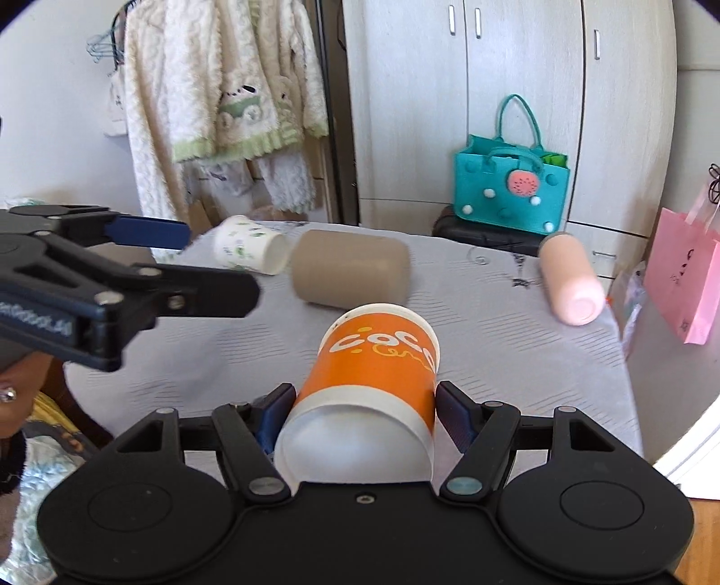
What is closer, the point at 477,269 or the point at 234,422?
the point at 234,422

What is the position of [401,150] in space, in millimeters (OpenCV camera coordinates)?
(121, -503, 948)

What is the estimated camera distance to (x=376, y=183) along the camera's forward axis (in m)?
1.043

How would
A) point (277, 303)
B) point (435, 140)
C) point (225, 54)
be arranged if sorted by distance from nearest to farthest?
point (277, 303) < point (225, 54) < point (435, 140)

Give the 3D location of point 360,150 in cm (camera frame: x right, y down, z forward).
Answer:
(-0.6, -51.9, 98.2)

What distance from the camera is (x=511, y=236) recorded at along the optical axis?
809 mm

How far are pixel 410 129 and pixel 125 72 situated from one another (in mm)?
884

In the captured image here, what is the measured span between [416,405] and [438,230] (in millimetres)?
837

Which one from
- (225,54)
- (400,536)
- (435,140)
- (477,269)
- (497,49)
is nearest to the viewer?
(400,536)

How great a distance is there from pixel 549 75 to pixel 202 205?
4.909 ft

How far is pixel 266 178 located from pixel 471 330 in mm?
984

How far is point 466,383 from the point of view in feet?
0.874

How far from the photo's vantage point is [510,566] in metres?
0.037

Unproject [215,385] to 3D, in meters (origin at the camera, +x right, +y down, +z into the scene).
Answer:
(-0.131, 0.064, 0.275)

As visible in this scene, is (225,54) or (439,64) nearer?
(225,54)

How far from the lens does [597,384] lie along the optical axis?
247mm

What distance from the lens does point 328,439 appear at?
10.1 cm

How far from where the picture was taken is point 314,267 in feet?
1.020

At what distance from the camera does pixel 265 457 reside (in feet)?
0.220

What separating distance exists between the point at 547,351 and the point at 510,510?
0.281 metres

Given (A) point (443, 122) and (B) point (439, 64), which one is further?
(A) point (443, 122)

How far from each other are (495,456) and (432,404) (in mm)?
55

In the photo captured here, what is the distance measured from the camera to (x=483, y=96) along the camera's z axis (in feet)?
2.501
